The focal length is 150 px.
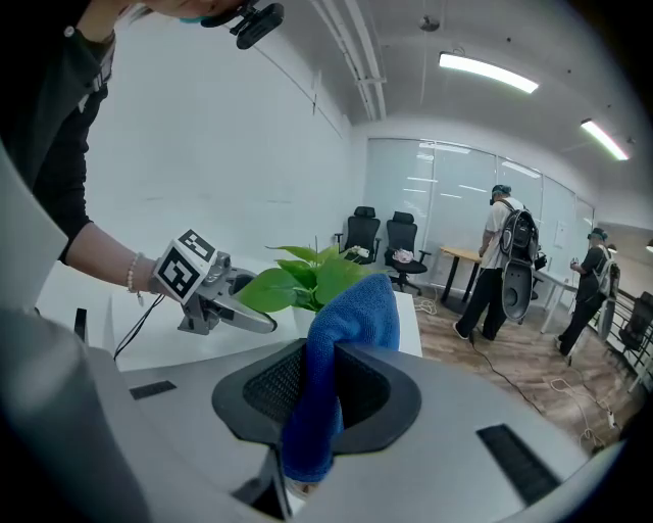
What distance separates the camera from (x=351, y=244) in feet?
7.950

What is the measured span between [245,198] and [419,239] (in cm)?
243.4

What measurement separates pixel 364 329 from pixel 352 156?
287.1cm

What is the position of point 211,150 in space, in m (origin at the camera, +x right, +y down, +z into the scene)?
(-0.559, -0.557, 0.560)

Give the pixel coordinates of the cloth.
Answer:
(323, 352)

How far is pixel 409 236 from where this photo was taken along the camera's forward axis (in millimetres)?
2175

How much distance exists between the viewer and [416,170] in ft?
6.484

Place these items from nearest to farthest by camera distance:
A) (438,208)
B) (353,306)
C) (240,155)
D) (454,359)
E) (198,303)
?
(353,306) → (198,303) → (240,155) → (454,359) → (438,208)

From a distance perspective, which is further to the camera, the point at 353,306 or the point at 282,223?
the point at 282,223

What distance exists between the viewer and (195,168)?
520 millimetres

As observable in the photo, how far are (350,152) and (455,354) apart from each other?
9.858 feet

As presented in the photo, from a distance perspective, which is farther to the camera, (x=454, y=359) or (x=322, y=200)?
(x=322, y=200)

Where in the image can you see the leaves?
(307, 281)

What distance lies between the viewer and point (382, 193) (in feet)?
7.492

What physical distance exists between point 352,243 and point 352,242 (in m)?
0.016

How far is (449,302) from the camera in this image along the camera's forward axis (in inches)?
72.05

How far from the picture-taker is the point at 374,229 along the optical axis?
2308mm

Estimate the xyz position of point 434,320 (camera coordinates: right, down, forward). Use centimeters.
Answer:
(124.3, 64.7, 150.3)

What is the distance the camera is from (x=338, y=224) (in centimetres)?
226.4
